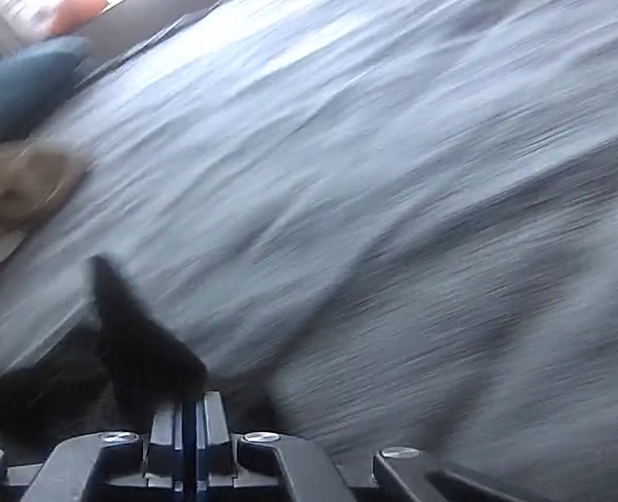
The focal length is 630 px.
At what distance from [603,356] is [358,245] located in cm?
14.7

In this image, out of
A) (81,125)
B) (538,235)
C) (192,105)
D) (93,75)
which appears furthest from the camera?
(93,75)

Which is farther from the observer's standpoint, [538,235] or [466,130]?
[466,130]

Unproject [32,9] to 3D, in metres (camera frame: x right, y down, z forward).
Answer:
(-1.092, -1.003, 2.289)

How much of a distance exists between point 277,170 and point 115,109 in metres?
0.614

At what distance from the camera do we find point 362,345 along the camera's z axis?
25.2cm

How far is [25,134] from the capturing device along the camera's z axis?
1.317 m

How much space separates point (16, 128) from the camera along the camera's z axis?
4.239 ft

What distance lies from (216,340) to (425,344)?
0.111 m

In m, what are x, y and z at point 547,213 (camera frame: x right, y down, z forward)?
(0.104, -0.016, 0.262)

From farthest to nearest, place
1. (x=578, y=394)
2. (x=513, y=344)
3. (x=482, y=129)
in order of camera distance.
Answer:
(x=482, y=129), (x=513, y=344), (x=578, y=394)

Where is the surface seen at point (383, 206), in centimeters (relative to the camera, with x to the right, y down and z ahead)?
(3.9, -2.3, 33.1)

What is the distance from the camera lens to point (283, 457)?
89 millimetres

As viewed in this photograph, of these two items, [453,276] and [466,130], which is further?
[466,130]

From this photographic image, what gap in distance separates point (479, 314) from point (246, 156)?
0.315 metres

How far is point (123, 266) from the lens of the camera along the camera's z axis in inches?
17.32

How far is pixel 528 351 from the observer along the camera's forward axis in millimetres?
208

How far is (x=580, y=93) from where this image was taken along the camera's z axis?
329 mm

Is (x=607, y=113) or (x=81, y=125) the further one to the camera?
(x=81, y=125)

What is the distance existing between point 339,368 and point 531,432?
0.087 m

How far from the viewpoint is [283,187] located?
42.3 centimetres

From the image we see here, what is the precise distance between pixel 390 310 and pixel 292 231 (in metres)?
0.115

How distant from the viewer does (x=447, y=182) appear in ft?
1.053
